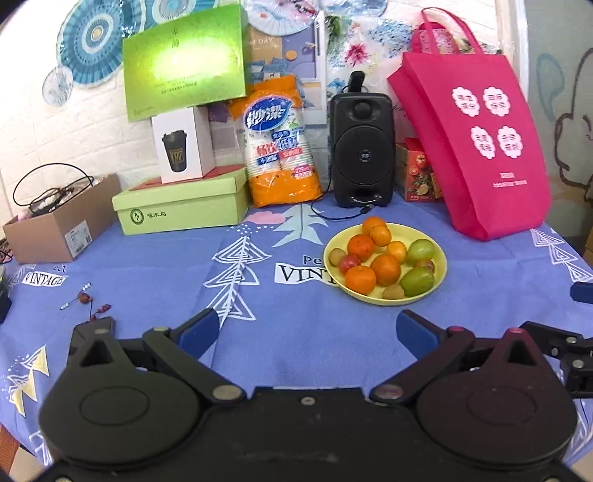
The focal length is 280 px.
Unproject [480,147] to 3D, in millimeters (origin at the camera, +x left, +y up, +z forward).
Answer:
(-341, 191, 437)

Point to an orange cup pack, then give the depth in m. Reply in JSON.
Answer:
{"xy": [281, 148], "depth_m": 0.533}

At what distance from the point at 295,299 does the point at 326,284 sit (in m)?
0.050

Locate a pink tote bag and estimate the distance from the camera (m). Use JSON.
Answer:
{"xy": [478, 148], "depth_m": 0.434}

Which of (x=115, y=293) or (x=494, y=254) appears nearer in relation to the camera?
(x=115, y=293)

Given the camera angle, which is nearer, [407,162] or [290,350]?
[290,350]

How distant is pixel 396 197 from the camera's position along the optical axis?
57.7 cm

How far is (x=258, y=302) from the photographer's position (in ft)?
1.132

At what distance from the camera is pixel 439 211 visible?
518mm

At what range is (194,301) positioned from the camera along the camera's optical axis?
345mm

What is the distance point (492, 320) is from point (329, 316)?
0.692 feet

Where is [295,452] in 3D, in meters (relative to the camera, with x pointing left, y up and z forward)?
(0.002, -0.039, 0.041)

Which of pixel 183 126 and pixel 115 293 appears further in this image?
pixel 183 126

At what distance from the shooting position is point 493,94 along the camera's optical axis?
1.441 feet

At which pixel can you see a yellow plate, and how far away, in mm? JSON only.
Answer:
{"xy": [440, 265], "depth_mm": 371}

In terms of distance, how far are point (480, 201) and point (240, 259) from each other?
1.370 ft

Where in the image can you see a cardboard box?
[59,226]

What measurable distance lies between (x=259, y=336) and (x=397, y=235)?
0.949ft

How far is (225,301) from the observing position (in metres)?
0.343

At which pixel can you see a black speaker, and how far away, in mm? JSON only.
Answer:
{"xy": [361, 148], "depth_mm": 492}

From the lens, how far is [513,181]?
1.460ft

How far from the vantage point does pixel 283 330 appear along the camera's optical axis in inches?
12.02
